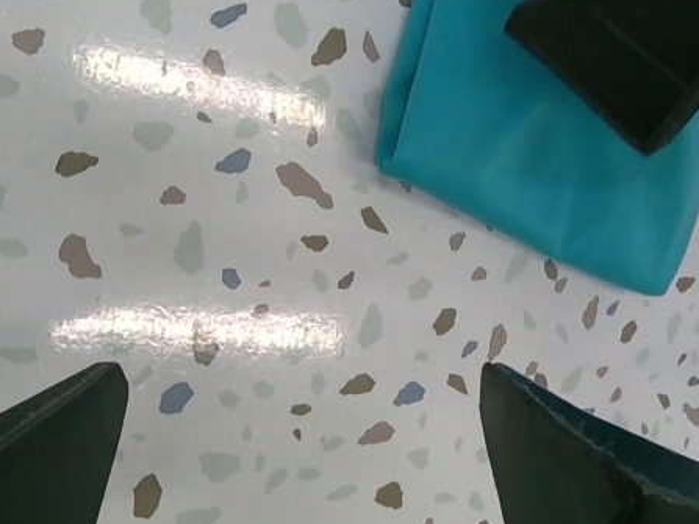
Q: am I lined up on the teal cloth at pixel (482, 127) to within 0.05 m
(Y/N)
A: N
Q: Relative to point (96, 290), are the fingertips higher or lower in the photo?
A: Lower.
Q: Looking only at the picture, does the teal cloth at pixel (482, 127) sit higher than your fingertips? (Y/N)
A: Y.
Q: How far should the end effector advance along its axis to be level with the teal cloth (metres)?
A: About 0.153 m.
